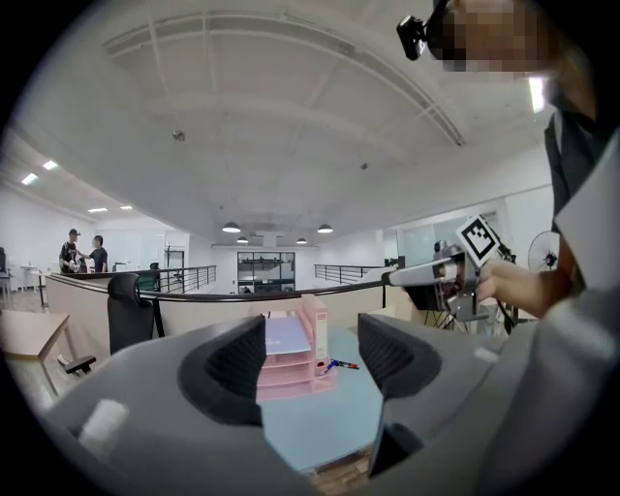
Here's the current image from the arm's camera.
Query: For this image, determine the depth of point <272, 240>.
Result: about 22 ft
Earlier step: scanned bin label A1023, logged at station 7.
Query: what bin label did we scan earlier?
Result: A1023
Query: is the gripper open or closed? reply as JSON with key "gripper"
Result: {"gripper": "open"}
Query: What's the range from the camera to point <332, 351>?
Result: about 2 ft
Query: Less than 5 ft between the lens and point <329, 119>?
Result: no
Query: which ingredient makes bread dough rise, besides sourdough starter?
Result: Yeast
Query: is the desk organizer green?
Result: No, the desk organizer is pink.
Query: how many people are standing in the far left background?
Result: Two people
